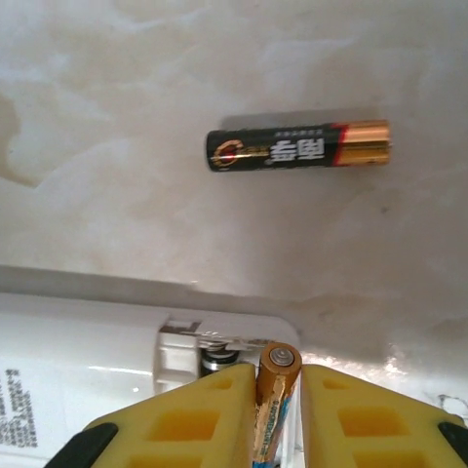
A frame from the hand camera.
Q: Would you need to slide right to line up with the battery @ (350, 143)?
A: yes
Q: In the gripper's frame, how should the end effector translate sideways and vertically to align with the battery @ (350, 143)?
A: right: 1.6 cm; up: 5.4 cm
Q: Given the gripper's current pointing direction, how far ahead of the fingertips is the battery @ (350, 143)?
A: roughly 1.7 cm
